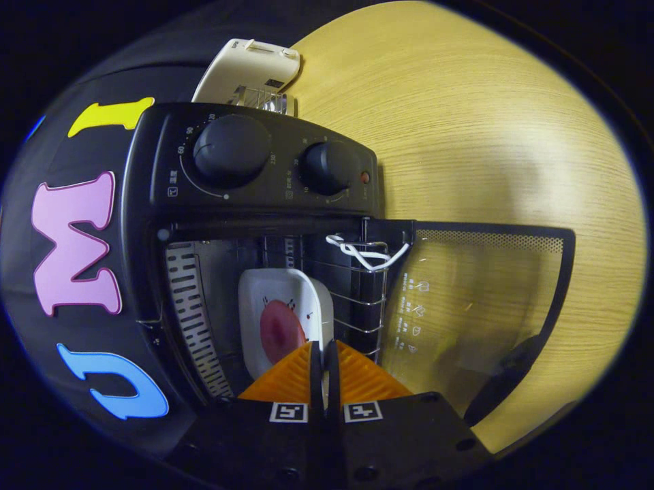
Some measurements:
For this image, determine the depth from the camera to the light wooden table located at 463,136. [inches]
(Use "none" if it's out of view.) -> 5.2 in.
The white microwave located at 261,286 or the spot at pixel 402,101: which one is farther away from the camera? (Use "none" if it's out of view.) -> none
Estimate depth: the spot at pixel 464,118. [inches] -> 5.1 in.
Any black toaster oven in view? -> Yes.
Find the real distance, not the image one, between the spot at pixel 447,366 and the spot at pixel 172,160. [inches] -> 9.2 in.
